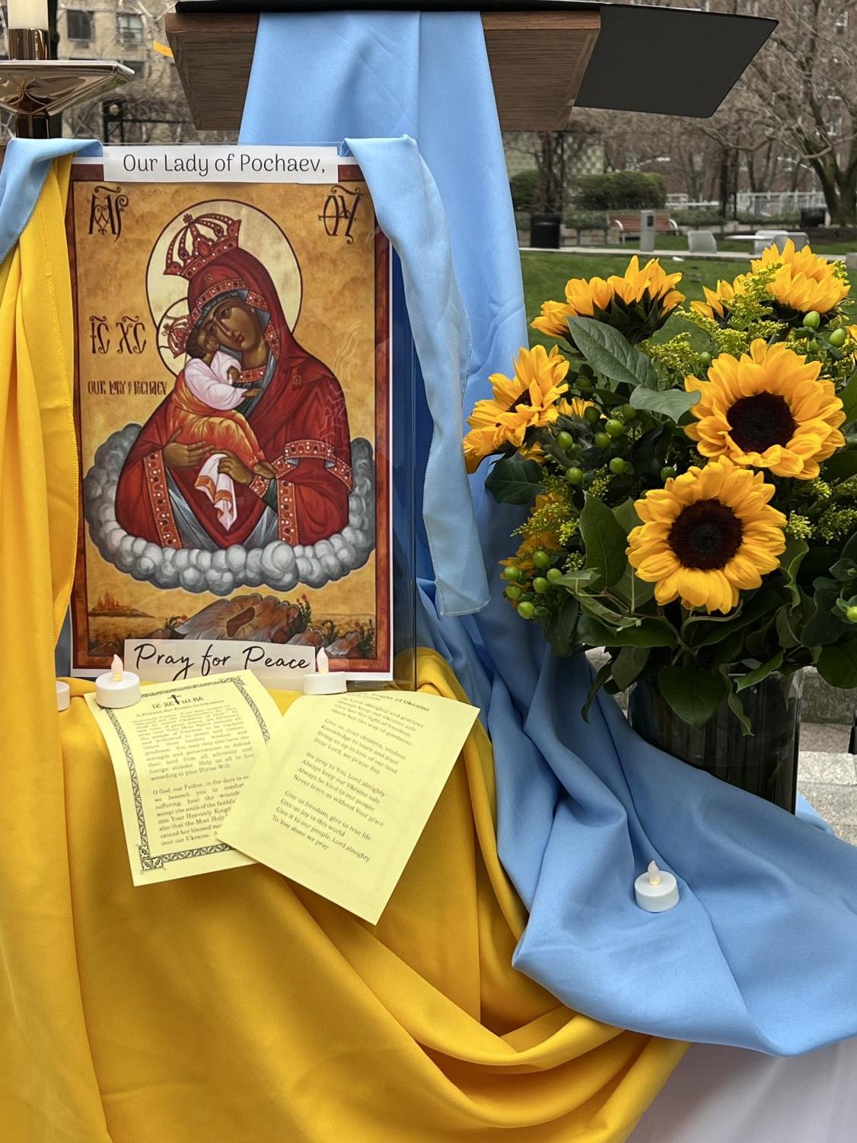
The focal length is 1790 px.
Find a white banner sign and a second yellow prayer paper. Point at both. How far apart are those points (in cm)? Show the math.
White banner sign: at (220, 162), depth ≈ 148.0 cm
Second yellow prayer paper: at (350, 791), depth ≈ 142.3 cm
Difference across the image ≈ 52.5 cm
Depth difference = 148.0 - 142.3 = 5.7 cm
Straight-line distance = sqrt(difference across the image^2 + depth difference^2) = sqrt(52.5^2 + 5.7^2) = 52.8 cm
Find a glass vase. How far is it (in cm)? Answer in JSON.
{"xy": [727, 737], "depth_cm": 155.2}
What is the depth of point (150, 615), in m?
1.523
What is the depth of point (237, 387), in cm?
150.6
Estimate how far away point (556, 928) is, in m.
1.415
